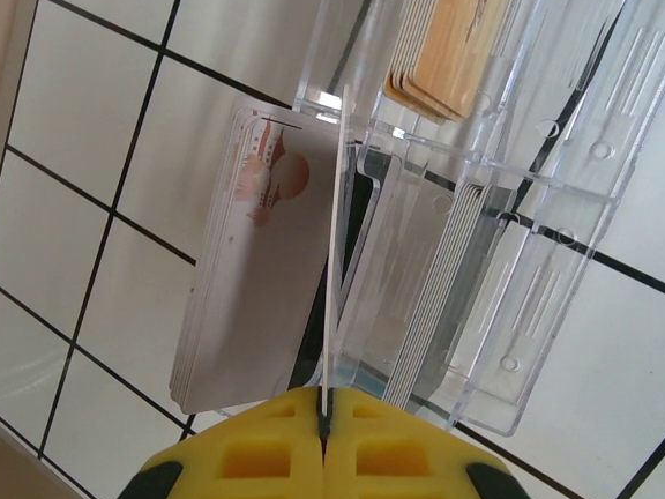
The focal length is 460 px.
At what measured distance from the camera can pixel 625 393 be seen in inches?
7.67

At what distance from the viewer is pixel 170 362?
0.274 m

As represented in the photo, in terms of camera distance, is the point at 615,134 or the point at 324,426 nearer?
the point at 324,426

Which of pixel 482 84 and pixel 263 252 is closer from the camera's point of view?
pixel 263 252

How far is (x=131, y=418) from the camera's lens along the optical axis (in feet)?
0.959

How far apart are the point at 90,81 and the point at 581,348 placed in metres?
0.296

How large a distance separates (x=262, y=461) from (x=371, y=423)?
19 mm

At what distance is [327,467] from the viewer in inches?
2.50

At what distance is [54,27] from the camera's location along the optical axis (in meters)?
0.269

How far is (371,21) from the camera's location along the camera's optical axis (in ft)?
0.679

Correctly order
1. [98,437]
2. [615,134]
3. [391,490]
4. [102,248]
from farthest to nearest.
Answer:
[98,437], [102,248], [615,134], [391,490]

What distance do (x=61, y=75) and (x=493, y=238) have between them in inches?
10.52

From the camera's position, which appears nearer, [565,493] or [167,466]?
[167,466]

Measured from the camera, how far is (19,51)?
0.282 m

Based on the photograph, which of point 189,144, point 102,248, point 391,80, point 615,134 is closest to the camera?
point 391,80

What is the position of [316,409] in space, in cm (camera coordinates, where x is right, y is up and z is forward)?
(-0.3, -2.8, 8.1)

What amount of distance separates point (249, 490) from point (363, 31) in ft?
0.660

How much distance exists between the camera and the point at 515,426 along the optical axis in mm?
212

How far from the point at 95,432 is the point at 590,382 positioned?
11.85 inches

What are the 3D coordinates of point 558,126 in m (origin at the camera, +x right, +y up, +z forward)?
(0.092, 0.050, 0.188)

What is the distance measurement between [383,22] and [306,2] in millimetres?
40

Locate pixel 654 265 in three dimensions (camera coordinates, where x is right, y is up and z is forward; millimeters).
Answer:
(129, -6, 185)

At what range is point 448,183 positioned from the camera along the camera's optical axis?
20.1 cm
